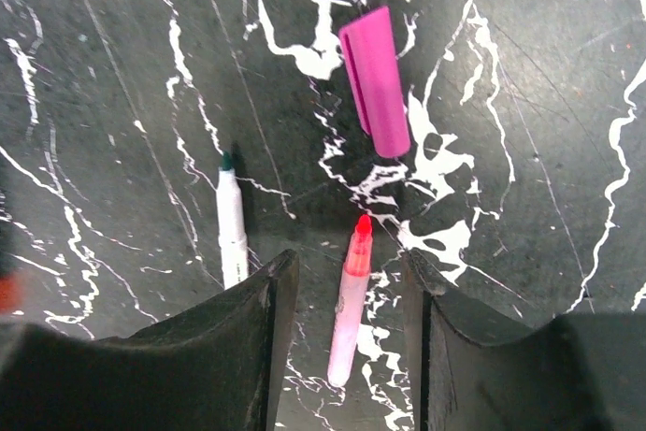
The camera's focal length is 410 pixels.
Question: How far should the white pen at (229, 193) move left/right, up/down and forward/back, in the camera's frame, to reach where the pale pink pen at (355, 274) is? In centimetres, please.
Answer: right by 4.3 centimetres, down by 3.2 centimetres and forward by 2.3 centimetres

Question: Which is it in the photo: is the magenta cap at (366, 34) to the left or to the right of the white pen at (229, 193)?
Answer: right

Question: In the image, does the magenta cap at (366, 34) appear up or down from the white pen at (229, 193)?
Answer: up

Question: Answer farther or closer: relative to the camera, which way must the pale pink pen at (355, 274) move to reach the magenta cap at (366, 34)?
Answer: closer

